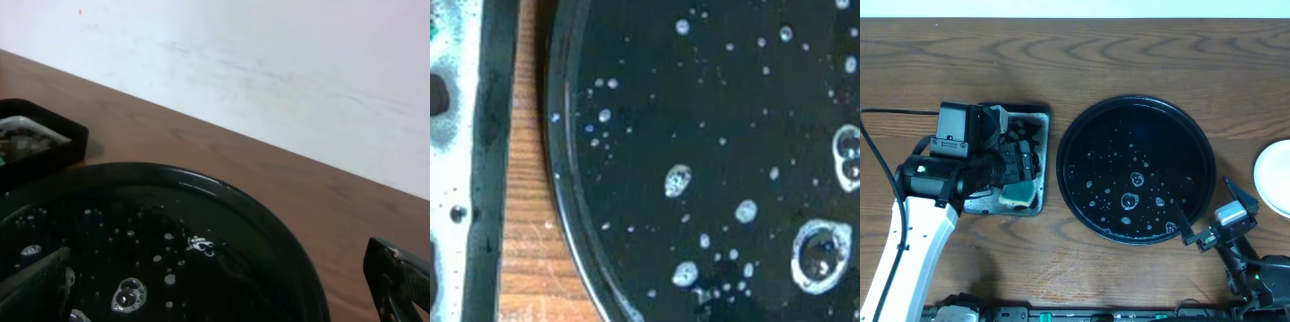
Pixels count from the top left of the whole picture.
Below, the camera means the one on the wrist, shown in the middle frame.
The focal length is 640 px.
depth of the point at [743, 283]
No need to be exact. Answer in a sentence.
The point at [743, 283] sits about 34 centimeters away.
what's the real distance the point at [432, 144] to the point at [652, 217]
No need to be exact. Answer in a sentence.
I get 11 centimeters.
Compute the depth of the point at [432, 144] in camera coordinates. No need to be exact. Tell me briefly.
Around 25 centimeters.
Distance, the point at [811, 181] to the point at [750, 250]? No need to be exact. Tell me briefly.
Close to 5 centimeters.
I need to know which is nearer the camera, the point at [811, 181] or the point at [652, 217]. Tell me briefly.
The point at [652, 217], I think.
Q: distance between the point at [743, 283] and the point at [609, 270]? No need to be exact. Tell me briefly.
Around 8 centimeters.
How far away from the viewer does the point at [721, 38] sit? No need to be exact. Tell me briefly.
32 centimeters, roughly.
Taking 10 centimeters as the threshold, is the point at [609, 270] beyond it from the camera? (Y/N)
Y
